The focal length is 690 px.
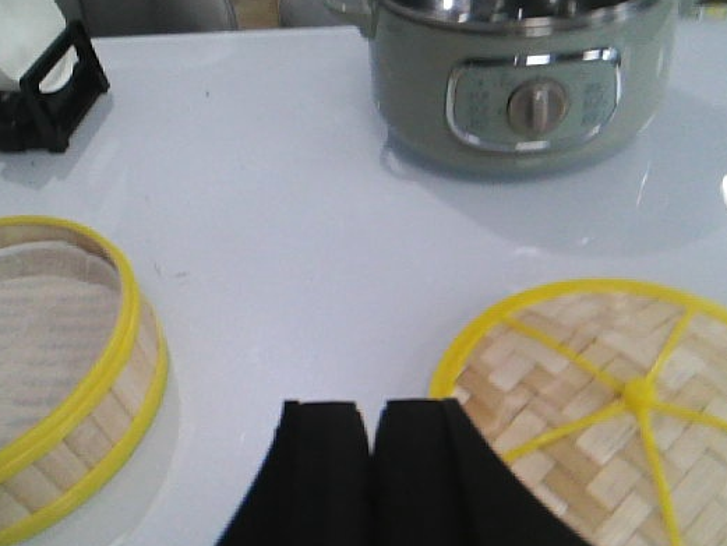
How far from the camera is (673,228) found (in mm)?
504

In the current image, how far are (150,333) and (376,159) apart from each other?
0.26 metres

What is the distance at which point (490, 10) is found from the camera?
581 millimetres

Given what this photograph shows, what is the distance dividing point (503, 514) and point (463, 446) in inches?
0.67

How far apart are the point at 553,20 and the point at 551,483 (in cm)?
29.0

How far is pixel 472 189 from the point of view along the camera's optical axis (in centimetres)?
56.1

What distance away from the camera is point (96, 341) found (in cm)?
44.2

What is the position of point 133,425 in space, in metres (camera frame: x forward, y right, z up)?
(0.413, -0.137, -0.091)

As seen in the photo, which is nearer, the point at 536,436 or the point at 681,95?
the point at 536,436

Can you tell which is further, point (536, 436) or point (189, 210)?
point (189, 210)

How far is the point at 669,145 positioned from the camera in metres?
0.57

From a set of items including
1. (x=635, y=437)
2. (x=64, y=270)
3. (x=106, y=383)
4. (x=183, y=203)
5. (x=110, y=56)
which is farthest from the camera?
(x=110, y=56)

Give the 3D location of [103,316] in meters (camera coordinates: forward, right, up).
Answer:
(0.458, -0.172, -0.029)

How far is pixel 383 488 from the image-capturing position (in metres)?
0.09

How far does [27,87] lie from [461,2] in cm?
38.5

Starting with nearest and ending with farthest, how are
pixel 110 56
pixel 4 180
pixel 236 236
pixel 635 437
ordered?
pixel 635 437
pixel 236 236
pixel 4 180
pixel 110 56

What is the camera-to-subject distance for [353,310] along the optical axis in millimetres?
481

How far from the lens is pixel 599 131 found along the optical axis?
0.51 m

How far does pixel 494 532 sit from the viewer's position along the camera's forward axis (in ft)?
0.25

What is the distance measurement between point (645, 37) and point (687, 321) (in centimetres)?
20.3

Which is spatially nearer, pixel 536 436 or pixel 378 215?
pixel 536 436

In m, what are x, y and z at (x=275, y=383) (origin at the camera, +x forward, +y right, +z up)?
(0.445, -0.057, -0.071)

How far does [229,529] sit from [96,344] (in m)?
0.39
